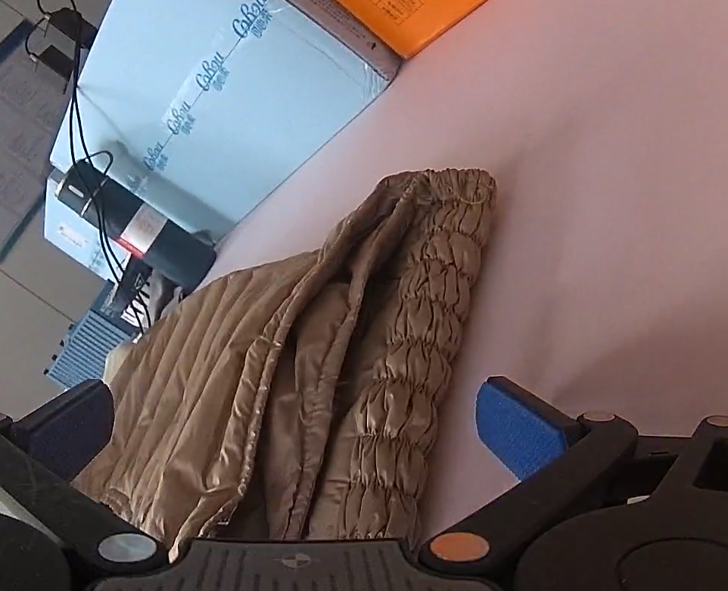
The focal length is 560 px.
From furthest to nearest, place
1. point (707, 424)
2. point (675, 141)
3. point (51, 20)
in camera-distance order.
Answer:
point (51, 20), point (675, 141), point (707, 424)

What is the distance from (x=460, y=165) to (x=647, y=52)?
125 mm

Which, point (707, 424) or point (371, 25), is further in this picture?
point (371, 25)

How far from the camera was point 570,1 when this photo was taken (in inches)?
12.08

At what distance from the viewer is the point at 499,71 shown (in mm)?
334

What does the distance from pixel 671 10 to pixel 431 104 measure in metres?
0.205

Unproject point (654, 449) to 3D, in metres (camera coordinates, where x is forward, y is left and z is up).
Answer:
(0.085, -0.050, -0.027)

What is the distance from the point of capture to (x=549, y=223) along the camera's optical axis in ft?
0.731

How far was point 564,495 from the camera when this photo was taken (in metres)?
0.071

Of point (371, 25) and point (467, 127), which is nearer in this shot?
point (467, 127)

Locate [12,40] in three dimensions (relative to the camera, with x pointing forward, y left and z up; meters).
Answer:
(2.280, 1.784, 1.298)

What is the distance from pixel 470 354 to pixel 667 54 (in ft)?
0.531

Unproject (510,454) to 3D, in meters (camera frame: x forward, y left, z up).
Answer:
(0.117, -0.032, -0.034)

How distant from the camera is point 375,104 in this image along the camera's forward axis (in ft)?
1.702

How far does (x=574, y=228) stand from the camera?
21.0 centimetres

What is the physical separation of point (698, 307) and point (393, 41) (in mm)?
436

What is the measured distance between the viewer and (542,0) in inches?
13.27

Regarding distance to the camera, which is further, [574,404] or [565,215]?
[565,215]

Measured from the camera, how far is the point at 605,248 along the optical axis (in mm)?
192

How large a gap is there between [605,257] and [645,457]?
4.68 inches

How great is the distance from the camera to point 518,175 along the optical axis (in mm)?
259

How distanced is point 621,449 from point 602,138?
0.178 metres

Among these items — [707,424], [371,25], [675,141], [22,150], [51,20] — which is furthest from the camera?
[22,150]
